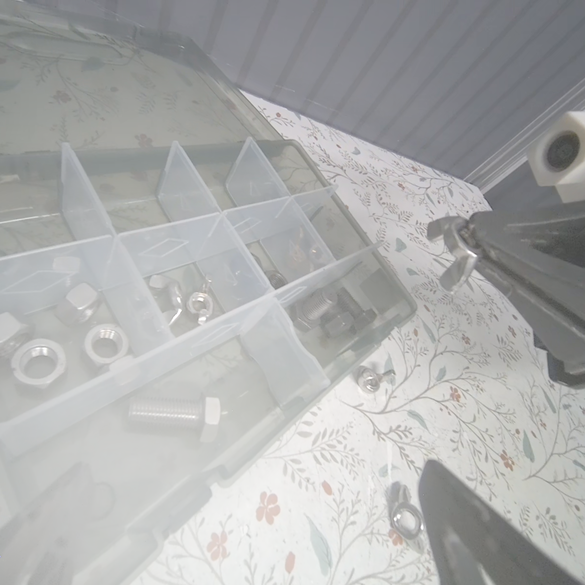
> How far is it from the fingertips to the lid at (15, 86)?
0.323 meters
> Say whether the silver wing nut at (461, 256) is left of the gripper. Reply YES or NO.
NO
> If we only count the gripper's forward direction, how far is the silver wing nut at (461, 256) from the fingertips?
0.081 meters
